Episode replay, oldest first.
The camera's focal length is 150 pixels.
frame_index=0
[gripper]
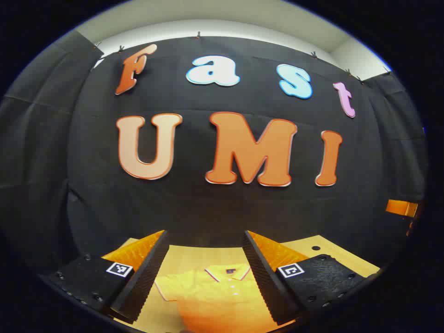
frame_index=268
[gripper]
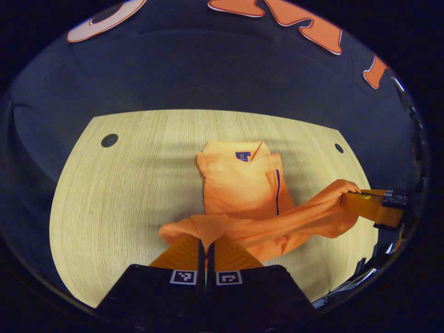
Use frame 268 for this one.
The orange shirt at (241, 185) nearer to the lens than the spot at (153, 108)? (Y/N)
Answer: Y
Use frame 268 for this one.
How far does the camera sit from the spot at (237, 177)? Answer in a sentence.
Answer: The spot at (237, 177) lies at roughly 12.8 in from the camera.
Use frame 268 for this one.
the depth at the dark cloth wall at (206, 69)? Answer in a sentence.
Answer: Along the camera's viewing axis, the dark cloth wall at (206, 69) is 11.6 in out.
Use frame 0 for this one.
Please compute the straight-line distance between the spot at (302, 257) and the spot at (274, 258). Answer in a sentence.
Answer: The distance separating the spot at (302, 257) and the spot at (274, 258) is roughly 0.9 in.
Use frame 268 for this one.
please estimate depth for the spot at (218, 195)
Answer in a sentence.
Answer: Relative to the camera, the spot at (218, 195) sits at a depth of 11.7 in.
